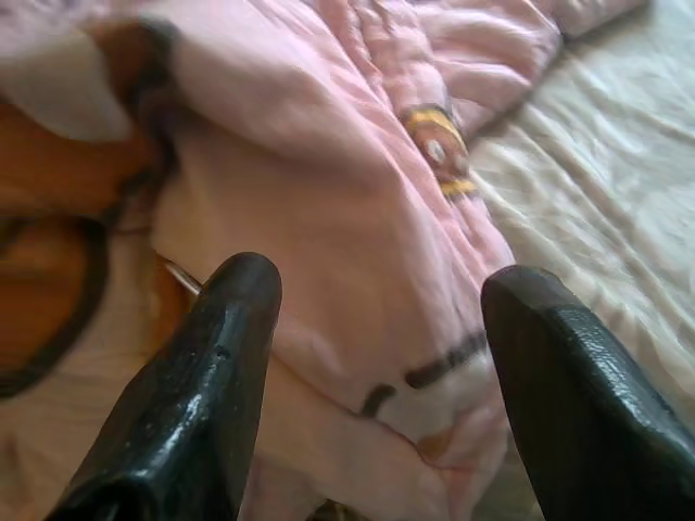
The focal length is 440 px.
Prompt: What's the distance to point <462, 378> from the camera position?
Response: 189 mm from the camera.

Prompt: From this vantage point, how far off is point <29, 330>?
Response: Point <29, 330> sits about 162 mm away.

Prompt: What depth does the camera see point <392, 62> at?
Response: It's 282 mm away.

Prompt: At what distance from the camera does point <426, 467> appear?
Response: 206 mm, roughly.

